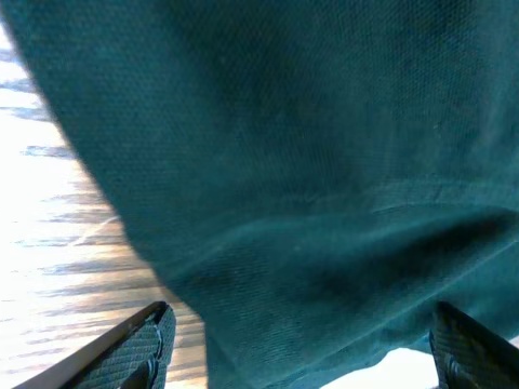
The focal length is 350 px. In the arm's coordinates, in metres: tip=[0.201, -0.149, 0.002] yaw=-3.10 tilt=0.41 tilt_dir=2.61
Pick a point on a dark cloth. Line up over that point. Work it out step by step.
Dark cloth: pixel (325, 185)
Where the gripper would land: (287, 285)
Gap right in the picture ~ 0.009 m
Gap up in the picture ~ 0.035 m
Picture right, in the arm's axes = (cos(yaw), sin(yaw)) = (cos(-3.10), sin(-3.10)) = (-0.999, -0.042)
Picture up, in the arm's axes = (-sin(yaw), cos(yaw)) = (0.042, -0.999)
Move = gap right * picture right + gap up * picture up = 0.009 * (-0.999, -0.042) + 0.035 * (0.042, -0.999) = (-0.008, -0.035) m
New position = tip + move = (0.201, -0.149) + (-0.008, -0.035) = (0.193, -0.184) m
Length of the move = sqrt((-0.008)**2 + (-0.035)**2) = 0.036 m
Lined up to begin with (within 0.02 m)? 0.036 >= 0.02, so no
